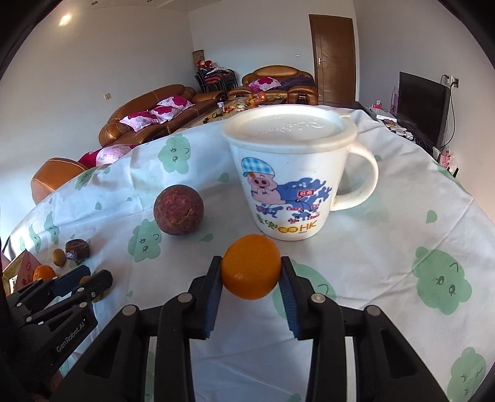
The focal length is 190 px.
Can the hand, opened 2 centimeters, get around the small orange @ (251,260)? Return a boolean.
false
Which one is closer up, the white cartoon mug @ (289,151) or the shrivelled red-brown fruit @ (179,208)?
the white cartoon mug
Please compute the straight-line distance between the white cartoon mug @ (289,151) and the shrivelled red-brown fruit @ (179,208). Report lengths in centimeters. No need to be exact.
around 11 centimeters
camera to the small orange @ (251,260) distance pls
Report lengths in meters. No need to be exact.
around 0.10 meters
